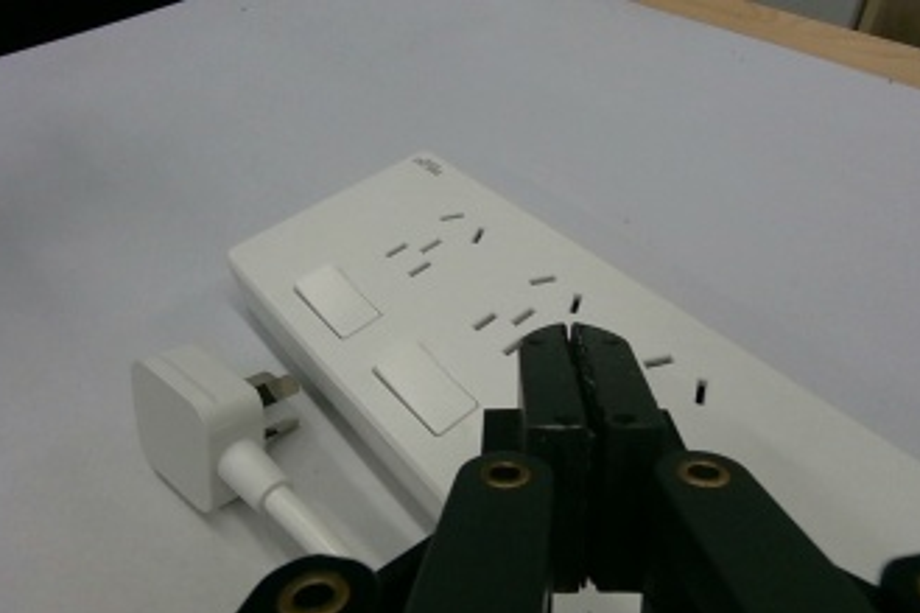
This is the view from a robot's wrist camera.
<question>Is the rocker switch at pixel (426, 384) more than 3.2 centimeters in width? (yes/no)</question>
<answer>no</answer>
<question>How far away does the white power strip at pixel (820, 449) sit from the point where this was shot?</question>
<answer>14.1 centimeters</answer>
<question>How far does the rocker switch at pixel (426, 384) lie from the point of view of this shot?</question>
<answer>15.8 centimeters</answer>
